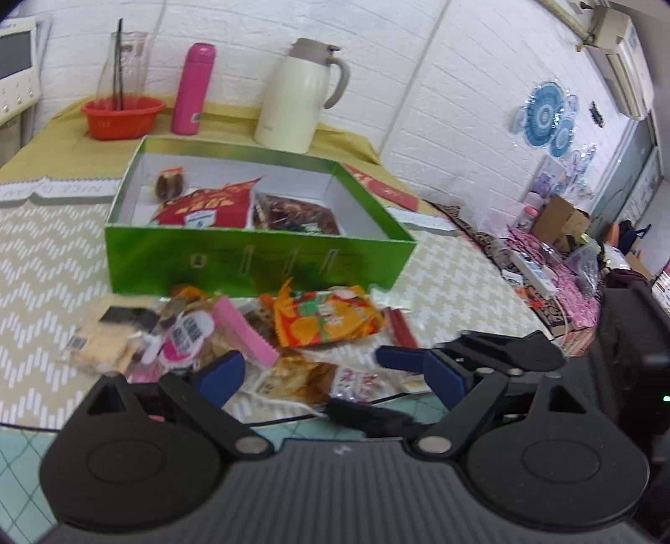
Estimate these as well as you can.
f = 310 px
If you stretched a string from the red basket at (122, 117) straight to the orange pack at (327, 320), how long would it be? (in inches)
20.1 inches.

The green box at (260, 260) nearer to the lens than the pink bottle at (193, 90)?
Yes.

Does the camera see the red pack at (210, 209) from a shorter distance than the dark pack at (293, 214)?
Yes.

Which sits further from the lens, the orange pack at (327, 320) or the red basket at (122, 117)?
The red basket.

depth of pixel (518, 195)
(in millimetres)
1260 millimetres.

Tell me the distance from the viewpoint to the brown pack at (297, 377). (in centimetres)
21.0 centimetres.

